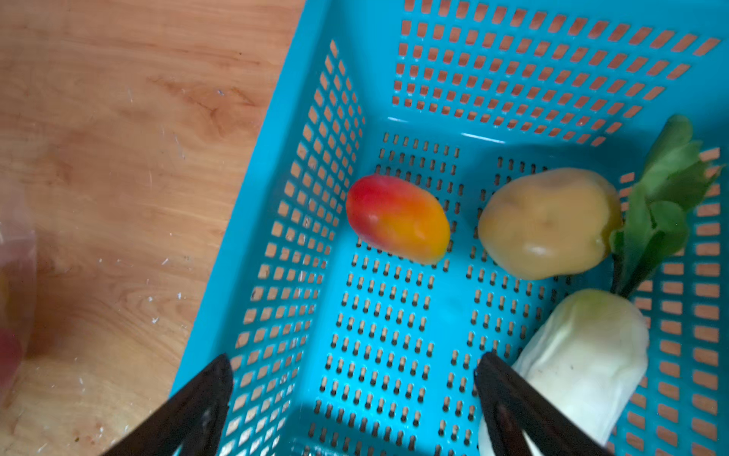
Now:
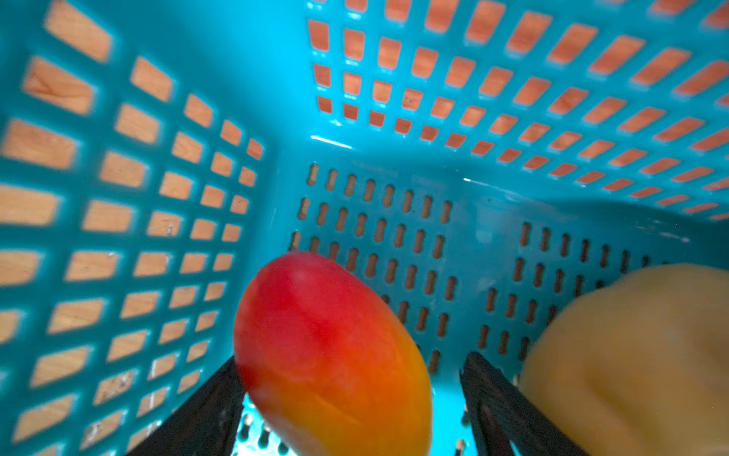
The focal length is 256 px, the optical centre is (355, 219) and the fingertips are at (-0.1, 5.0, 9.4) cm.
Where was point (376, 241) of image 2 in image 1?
[420, 168]
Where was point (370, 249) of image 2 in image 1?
[417, 172]
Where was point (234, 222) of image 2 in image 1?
[347, 157]
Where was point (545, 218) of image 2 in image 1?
[510, 153]
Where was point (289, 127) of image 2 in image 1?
[376, 113]
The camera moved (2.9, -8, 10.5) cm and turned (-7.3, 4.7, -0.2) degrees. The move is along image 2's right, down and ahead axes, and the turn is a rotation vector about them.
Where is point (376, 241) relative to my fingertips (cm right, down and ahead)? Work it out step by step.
In image 1: (420, 168)
Lens distortion: small
Without the rotation = (420, 168) rotated by (7.3, -4.7, 0.2) degrees = (400, 134)
Parallax in y = 134 - 241 = -107 px
Pixels from centre = 134 - 219 = -85 px
Depth = (focal length * move down - pixels from centre * move ahead) / parallax = (256 * (-8) - (-85) * 10.5) / (-107) = (-2048 - (-892.5)) / (-107) = -1155.5 / (-107) = 10.8 cm
Right of the camera = (x - centre x) * depth / focal length = (376 - 355) * 10.8 / 256 = 0.9 cm
Down from the camera = (y - centre y) * depth / focal length = (241 - 219) * 10.8 / 256 = 0.9 cm
Offset = (right, down, depth) - fingertips = (0.9, 0.9, 10.8) - (-0.1, 5.0, 9.4) = (1.0, -4.1, 1.4) cm
Would the fingertips close on that exact spot? no
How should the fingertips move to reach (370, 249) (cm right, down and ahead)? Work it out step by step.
In image 1: (417, 172)
Lens distortion: small
Without the rotation = (417, 172) rotated by (7.3, -4.7, 0.2) degrees = (397, 139)
Parallax in y = 139 - 249 = -110 px
Pixels from centre = 139 - 219 = -80 px
Depth = (focal length * move down - pixels from centre * move ahead) / parallax = (256 * (-8) - (-80) * 10.5) / (-110) = (-2048 - (-840)) / (-110) = -1208 / (-110) = 11.0 cm
Right of the camera = (x - centre x) * depth / focal length = (370 - 355) * 11.0 / 256 = 0.6 cm
Down from the camera = (y - centre y) * depth / focal length = (249 - 219) * 11.0 / 256 = 1.3 cm
Offset = (right, down, depth) - fingertips = (0.6, 1.3, 11.0) - (-0.1, 5.0, 9.4) = (0.7, -3.7, 1.6) cm
Would the fingertips close on that exact spot? no
